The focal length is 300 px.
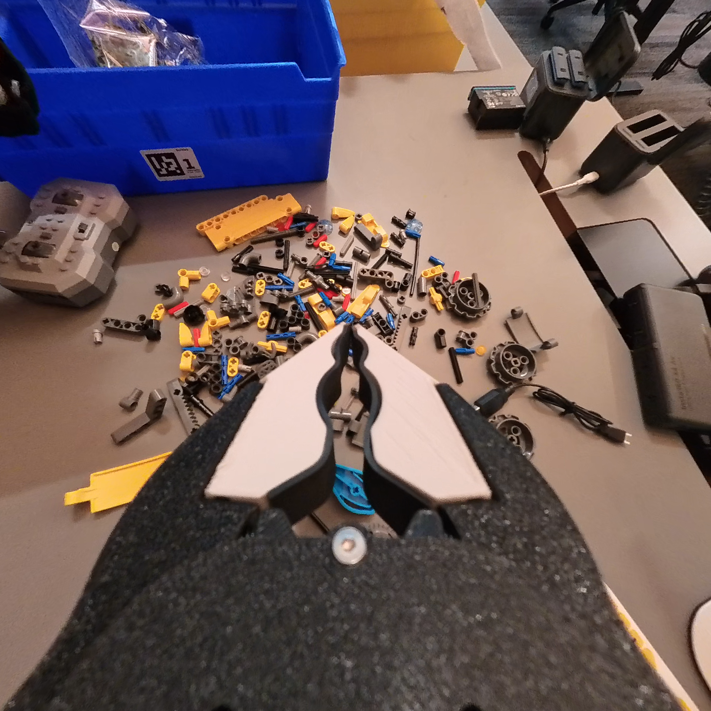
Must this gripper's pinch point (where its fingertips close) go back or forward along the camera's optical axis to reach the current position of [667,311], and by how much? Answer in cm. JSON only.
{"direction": "forward", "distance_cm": 11.2}

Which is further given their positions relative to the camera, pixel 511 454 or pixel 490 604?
pixel 511 454

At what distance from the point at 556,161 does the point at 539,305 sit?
20.6 cm

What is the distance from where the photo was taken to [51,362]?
223mm

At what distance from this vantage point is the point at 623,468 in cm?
23.5

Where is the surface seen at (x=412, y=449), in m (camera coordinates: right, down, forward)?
(0.014, 0.023, 0.074)

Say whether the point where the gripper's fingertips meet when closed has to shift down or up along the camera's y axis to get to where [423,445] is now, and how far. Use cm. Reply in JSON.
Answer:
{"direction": "down", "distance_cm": 3.7}

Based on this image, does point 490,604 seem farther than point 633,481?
No

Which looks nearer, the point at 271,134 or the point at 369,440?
the point at 369,440

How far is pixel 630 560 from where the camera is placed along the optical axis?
213 mm

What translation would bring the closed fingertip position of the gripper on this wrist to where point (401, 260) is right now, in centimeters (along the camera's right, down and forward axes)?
(4.3, -7.4, 12.5)

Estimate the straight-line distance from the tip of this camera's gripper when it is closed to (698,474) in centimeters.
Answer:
30.7

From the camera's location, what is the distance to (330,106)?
9.34 inches

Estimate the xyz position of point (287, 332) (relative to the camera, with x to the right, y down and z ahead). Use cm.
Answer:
(-5.5, -1.9, 24.3)

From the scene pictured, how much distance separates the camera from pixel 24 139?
0.215m

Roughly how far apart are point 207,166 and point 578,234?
0.376 meters

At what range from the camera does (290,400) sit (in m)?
0.089

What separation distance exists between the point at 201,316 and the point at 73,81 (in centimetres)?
16.1

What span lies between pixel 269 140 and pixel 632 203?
0.398 meters

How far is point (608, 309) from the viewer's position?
293mm

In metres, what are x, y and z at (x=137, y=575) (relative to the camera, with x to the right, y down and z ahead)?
(-0.037, 0.038, 0.051)

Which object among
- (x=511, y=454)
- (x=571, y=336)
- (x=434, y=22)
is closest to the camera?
(x=511, y=454)

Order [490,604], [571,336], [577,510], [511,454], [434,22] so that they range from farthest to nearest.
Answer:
1. [434,22]
2. [571,336]
3. [577,510]
4. [511,454]
5. [490,604]

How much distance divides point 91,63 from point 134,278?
0.205 m

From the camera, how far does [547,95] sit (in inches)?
12.66

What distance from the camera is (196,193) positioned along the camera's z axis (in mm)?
289

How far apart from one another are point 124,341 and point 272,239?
14.8 centimetres
